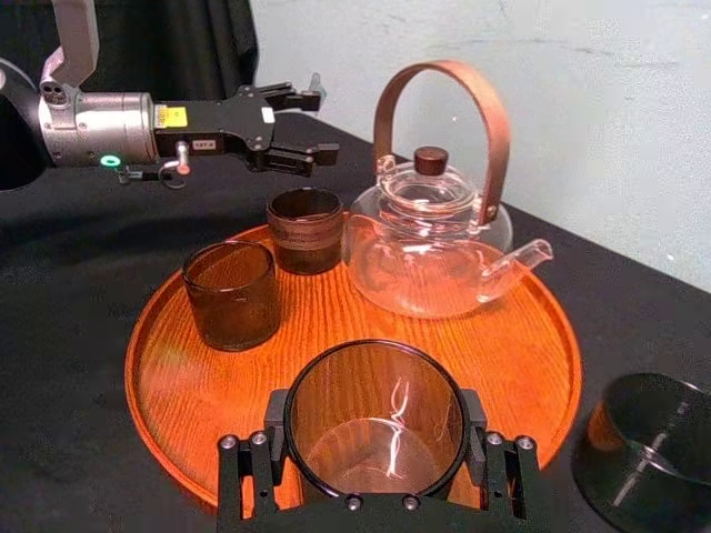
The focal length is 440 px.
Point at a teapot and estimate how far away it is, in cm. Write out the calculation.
Location: (420, 255)
Edges: (389, 82), (467, 311)
Size in the image = √((467 − 389)² + (311 − 82)²) = 242 px
Physical size ≈ 18.9 cm
Depth = focal length × physical size ÷ size in the image = 440 × 18.9 ÷ 242 = 34.4 cm
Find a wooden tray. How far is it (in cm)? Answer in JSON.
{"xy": [193, 393], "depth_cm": 29.9}
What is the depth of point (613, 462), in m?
0.218
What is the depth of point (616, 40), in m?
0.393
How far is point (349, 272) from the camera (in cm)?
37.5
